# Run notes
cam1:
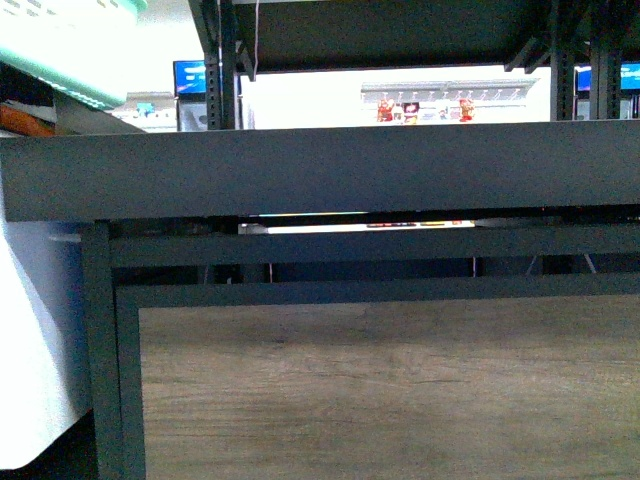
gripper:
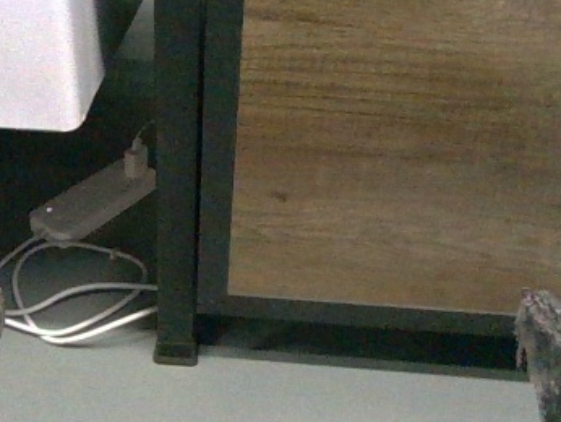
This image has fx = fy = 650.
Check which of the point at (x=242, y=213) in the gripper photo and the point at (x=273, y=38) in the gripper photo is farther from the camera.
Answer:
point at (x=242, y=213) in the gripper photo
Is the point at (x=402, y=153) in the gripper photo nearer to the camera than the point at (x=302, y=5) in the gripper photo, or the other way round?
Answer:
point at (x=302, y=5) in the gripper photo
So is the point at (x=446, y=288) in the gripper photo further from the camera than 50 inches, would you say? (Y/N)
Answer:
N
